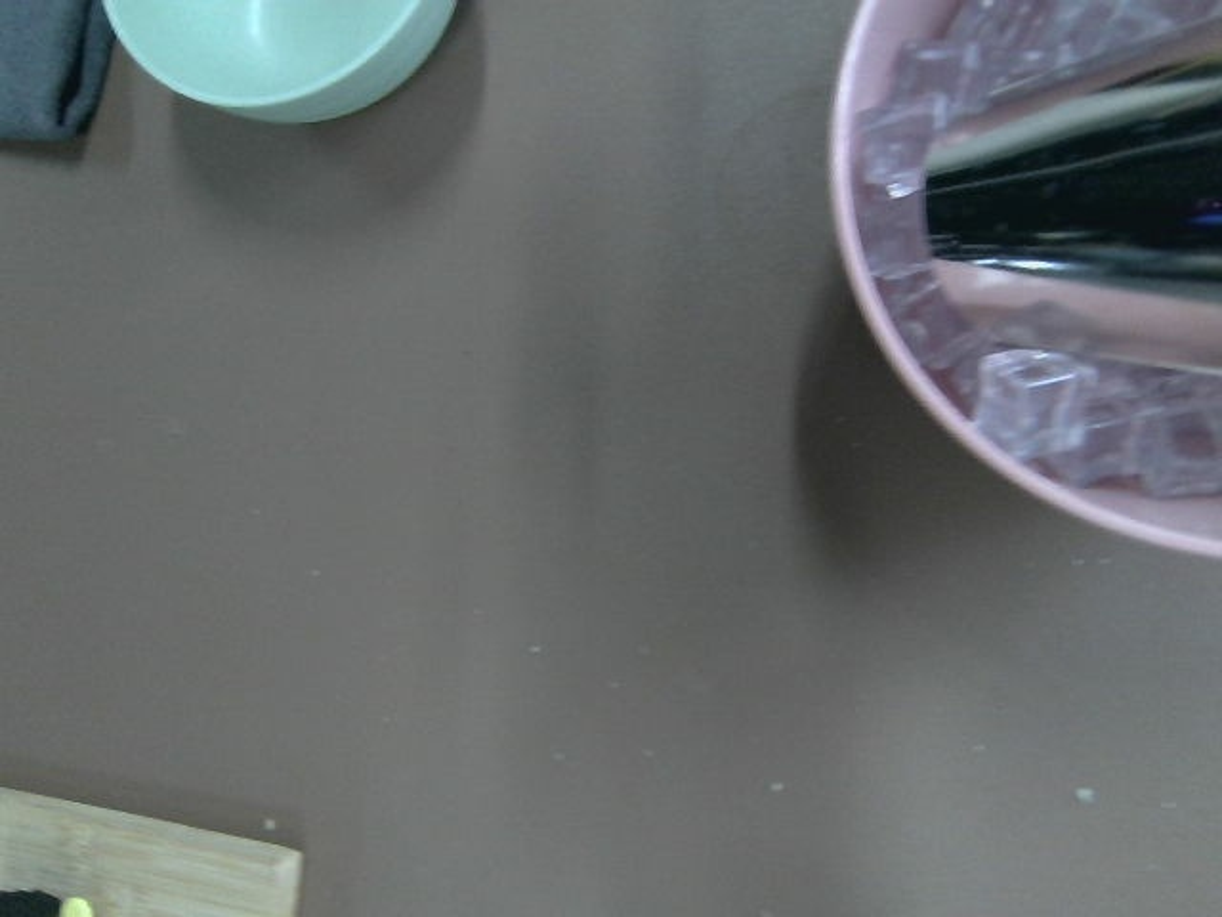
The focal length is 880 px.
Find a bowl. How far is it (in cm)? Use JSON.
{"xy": [294, 62], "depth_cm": 36.0}
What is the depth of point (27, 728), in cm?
36.4
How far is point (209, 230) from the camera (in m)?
0.36
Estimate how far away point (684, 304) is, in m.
0.32
